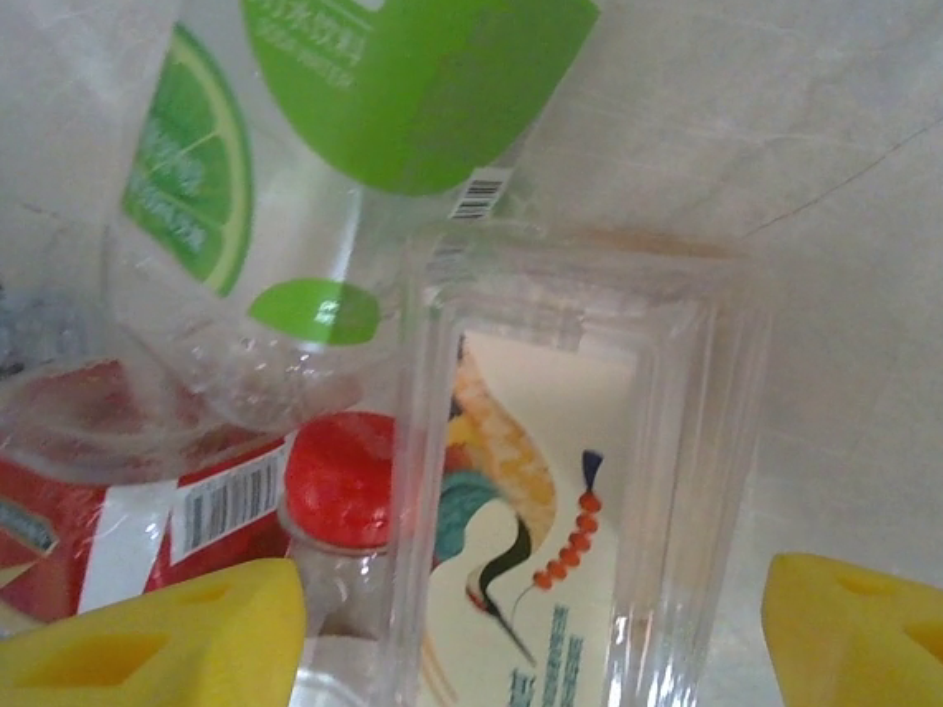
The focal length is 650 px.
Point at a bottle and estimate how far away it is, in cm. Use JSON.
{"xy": [350, 96], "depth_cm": 9.4}
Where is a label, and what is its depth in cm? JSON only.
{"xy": [522, 582], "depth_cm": 9.5}
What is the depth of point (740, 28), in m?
0.122
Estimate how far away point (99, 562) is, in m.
0.132
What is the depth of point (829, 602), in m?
0.075
